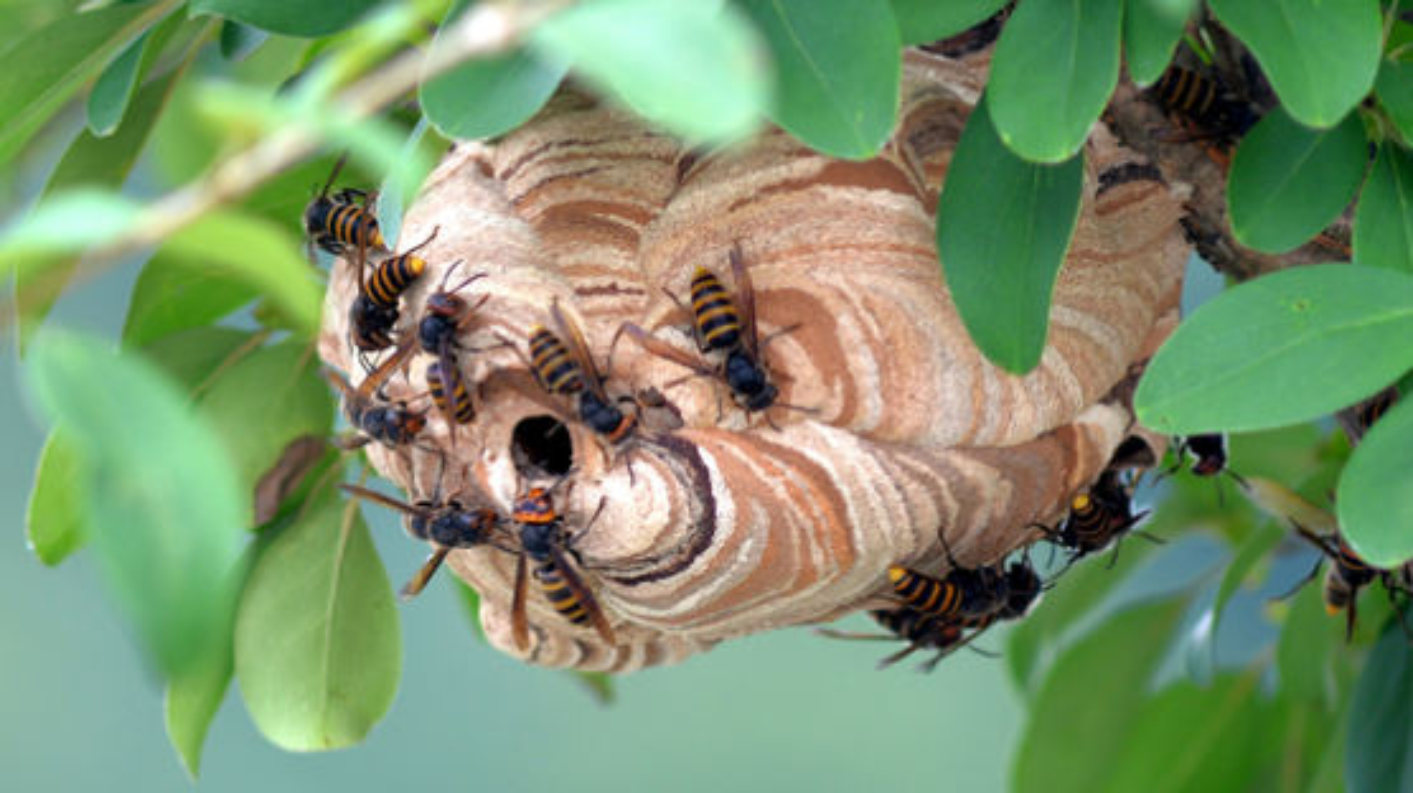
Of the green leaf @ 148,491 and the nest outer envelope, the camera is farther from the nest outer envelope.
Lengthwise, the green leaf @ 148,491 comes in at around 3.8cm.
